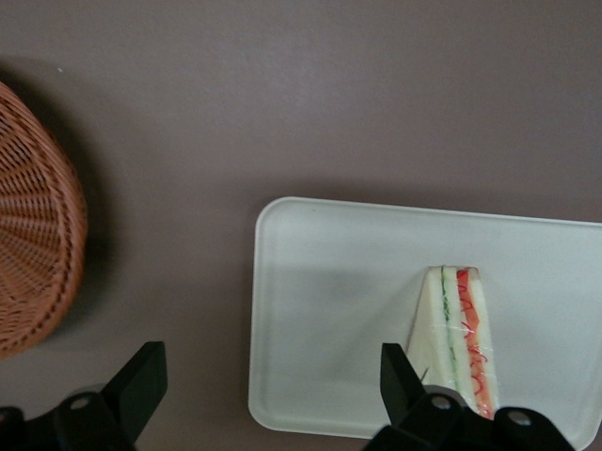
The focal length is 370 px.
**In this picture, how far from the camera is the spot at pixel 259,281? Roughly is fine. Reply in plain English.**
I'd say 37cm.

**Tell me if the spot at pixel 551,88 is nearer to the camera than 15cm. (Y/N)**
N

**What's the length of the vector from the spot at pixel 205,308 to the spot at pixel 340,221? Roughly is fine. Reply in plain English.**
I'd say 17cm.

